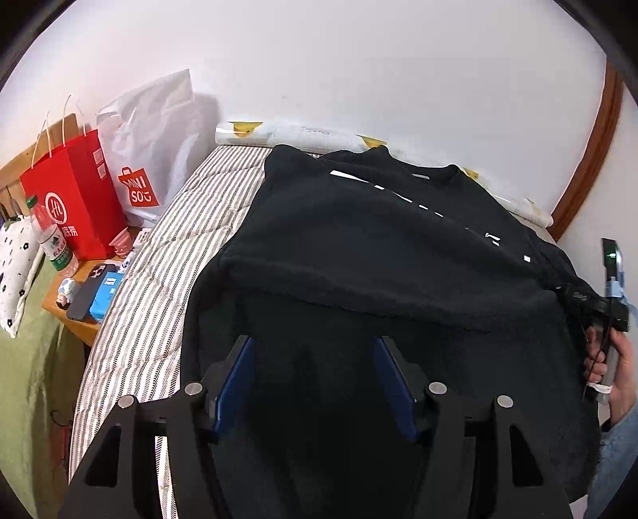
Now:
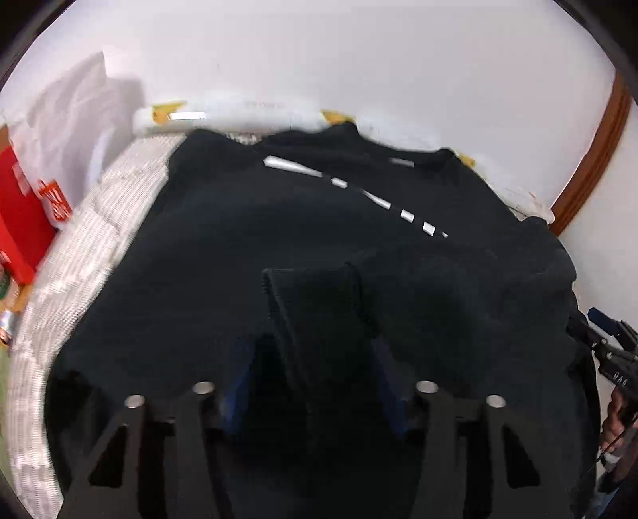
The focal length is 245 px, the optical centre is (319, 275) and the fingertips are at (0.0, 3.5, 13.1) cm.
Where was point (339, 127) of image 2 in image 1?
[376, 150]
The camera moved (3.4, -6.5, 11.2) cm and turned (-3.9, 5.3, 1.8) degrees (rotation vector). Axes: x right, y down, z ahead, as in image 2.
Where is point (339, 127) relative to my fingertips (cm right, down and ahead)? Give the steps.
Same point in image 1: (376, 150)
Lens distortion: too large to triangulate
Estimated depth ≈ 25.3 cm
Right of the camera ≈ 2.4 cm
Down from the camera ≈ -17.5 cm
Offset = (right, down, depth) - fingertips = (2.4, -17.5, 25.3) - (0.0, 3.5, 13.1) = (2.4, -21.0, 12.2) cm
Between the fingers? no
